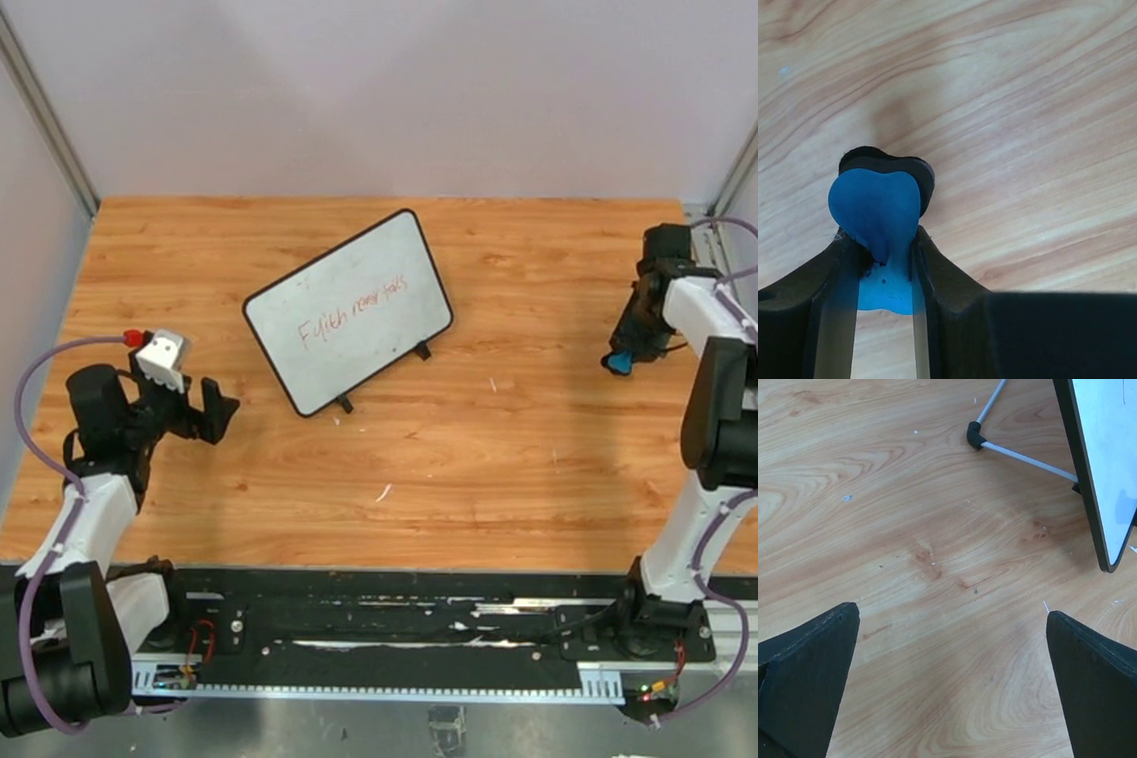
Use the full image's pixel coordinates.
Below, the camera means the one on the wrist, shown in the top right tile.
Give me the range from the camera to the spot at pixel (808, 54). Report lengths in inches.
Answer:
Its depth is about 5.6 in.
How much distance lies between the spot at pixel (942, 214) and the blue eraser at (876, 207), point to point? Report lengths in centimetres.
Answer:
They're about 7.5 cm apart.
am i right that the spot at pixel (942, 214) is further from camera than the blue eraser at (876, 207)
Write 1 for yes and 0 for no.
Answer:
1
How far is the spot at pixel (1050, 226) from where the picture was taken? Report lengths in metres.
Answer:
0.191 m.
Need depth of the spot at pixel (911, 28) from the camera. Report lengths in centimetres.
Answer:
14.2 cm.
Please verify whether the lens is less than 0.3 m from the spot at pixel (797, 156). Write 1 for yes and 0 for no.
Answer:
1
